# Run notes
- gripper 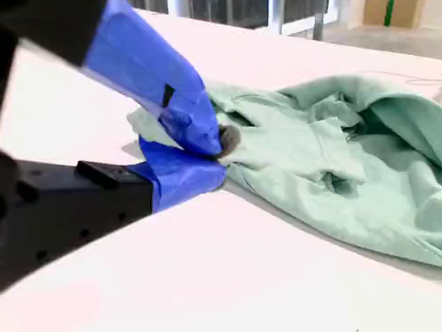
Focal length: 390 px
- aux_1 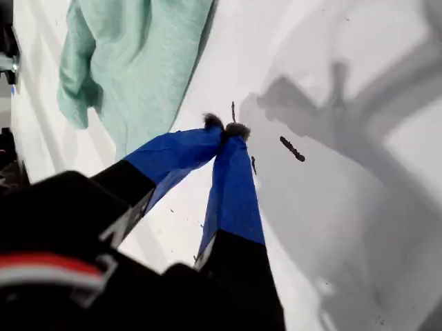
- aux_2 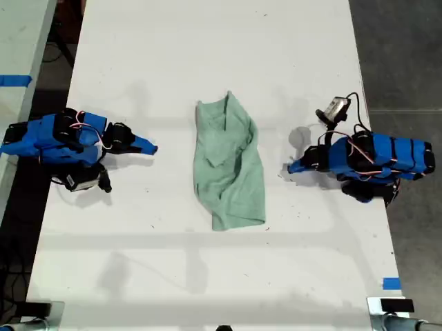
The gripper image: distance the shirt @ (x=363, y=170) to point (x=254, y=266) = 3 in
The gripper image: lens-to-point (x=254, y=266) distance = 6 in
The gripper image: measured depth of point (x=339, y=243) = 6 in
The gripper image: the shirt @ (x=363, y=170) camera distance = 8 in
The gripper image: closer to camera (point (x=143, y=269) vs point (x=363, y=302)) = Point (x=363, y=302)
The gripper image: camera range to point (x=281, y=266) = 6 in
